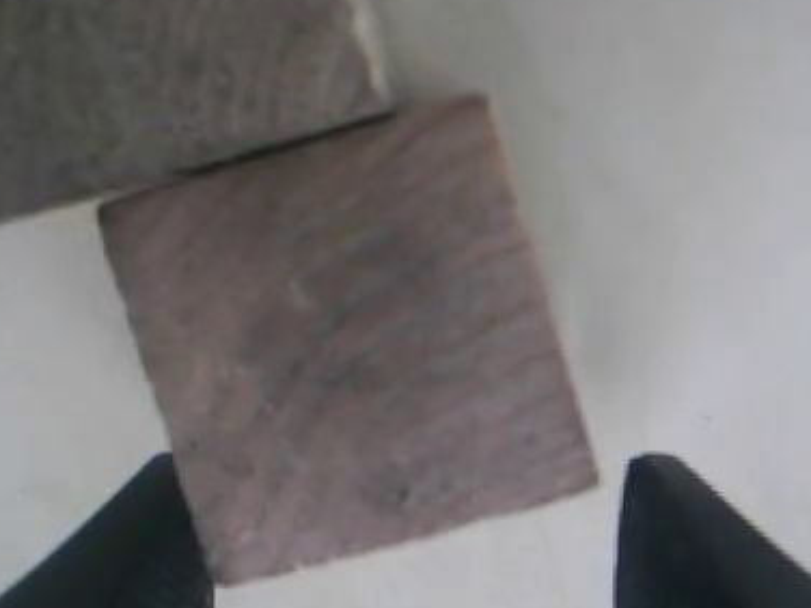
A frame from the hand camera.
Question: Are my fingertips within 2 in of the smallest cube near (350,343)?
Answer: Yes

